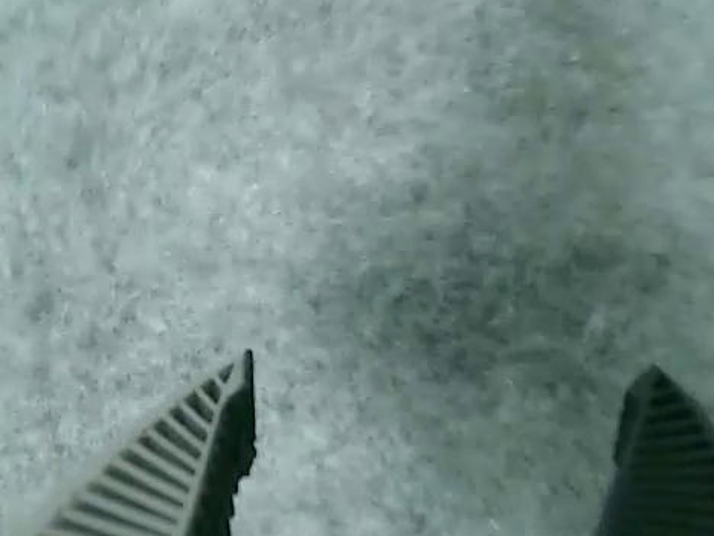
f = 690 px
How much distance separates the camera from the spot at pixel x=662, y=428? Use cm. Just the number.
10.3

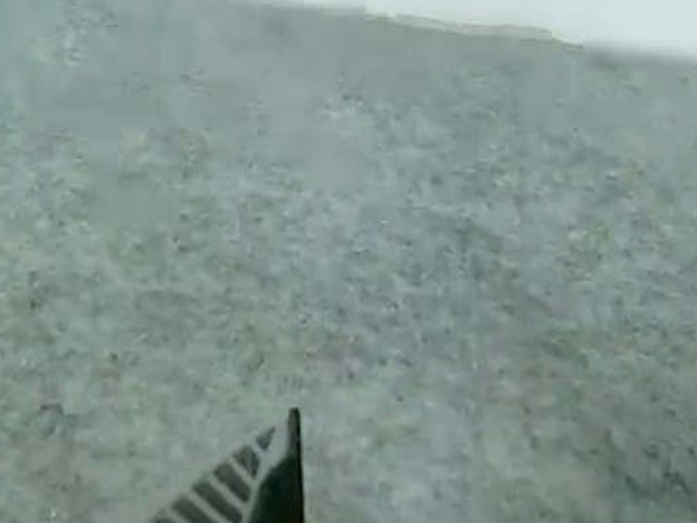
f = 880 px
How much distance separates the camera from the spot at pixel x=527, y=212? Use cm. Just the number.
29.6

